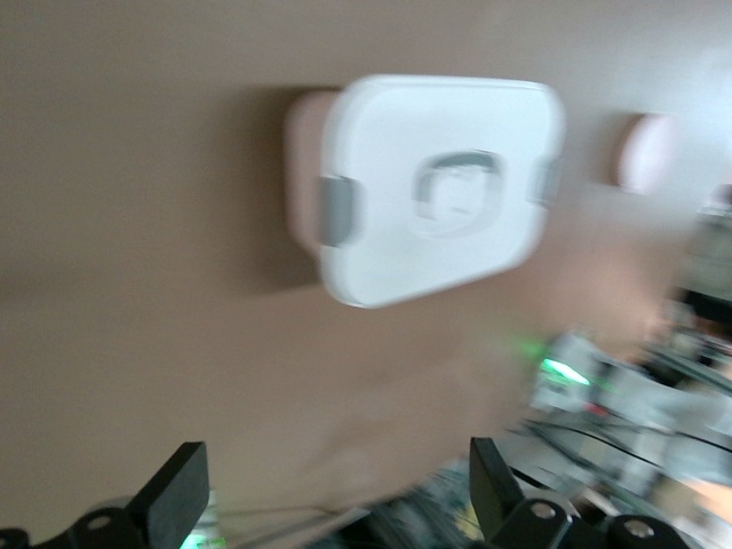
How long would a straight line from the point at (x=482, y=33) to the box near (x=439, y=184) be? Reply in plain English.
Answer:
It comes to 29.5 cm.
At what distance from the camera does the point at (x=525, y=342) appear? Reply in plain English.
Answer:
It's 105.3 cm away.
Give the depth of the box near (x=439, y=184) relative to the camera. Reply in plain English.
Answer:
It's roughly 47.5 cm from the lens.
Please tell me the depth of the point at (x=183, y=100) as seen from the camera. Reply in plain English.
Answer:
44.4 cm, roughly.
